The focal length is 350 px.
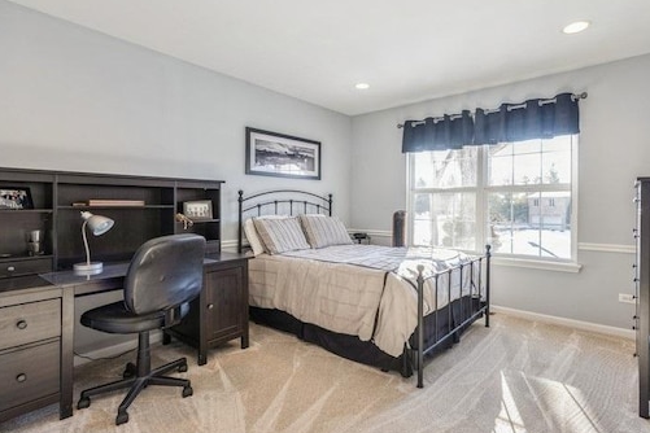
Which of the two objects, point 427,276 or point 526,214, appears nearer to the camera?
point 427,276

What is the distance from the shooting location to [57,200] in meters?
2.60

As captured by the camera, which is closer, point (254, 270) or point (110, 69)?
point (110, 69)

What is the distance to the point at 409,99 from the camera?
4.25 meters

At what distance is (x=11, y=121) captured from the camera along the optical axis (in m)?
2.47

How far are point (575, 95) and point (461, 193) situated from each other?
1467 millimetres

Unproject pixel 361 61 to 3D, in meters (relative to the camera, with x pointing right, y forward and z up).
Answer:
(0.34, 3.19, 1.42)

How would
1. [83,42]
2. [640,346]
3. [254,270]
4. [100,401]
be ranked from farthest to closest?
[254,270] > [83,42] > [100,401] > [640,346]

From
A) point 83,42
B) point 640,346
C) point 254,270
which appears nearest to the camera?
point 640,346

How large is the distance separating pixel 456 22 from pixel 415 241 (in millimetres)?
2667

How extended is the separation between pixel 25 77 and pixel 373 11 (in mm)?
2383

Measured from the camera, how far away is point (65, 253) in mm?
2681

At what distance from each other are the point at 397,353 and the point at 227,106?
2.81 m

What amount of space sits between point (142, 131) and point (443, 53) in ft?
8.64

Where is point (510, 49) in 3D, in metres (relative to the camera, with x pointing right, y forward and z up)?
(1.56, 2.83, 1.40)

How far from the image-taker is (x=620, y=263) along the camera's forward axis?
119 inches

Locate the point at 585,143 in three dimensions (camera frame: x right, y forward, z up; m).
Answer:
(2.46, 3.15, 0.69)

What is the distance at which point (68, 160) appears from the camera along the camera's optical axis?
2700mm

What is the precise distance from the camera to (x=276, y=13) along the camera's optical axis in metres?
2.43

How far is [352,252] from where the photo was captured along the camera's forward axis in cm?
355

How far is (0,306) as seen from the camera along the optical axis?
1924 millimetres

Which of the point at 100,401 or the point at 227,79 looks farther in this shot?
the point at 227,79

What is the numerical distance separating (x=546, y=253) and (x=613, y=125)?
1.33m
